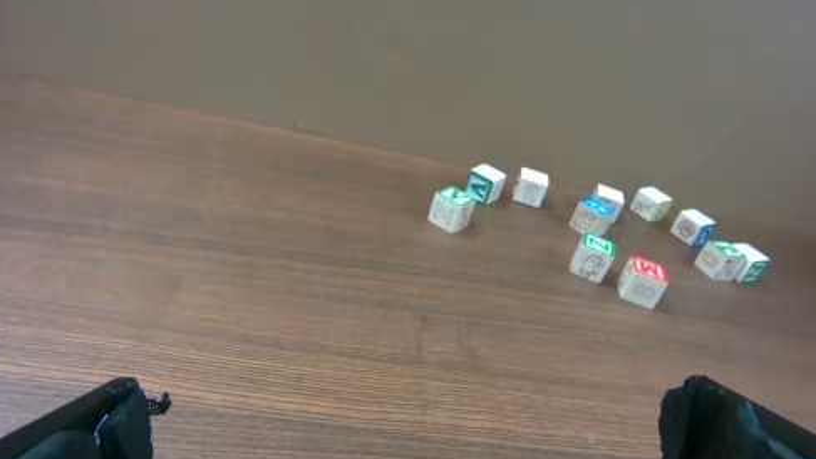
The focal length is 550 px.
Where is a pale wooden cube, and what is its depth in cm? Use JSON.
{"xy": [642, 278], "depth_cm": 46.7}
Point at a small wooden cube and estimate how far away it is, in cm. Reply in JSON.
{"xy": [453, 203], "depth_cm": 49.5}
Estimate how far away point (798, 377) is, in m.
0.443
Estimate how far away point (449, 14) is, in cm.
55.8
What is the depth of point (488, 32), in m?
0.571
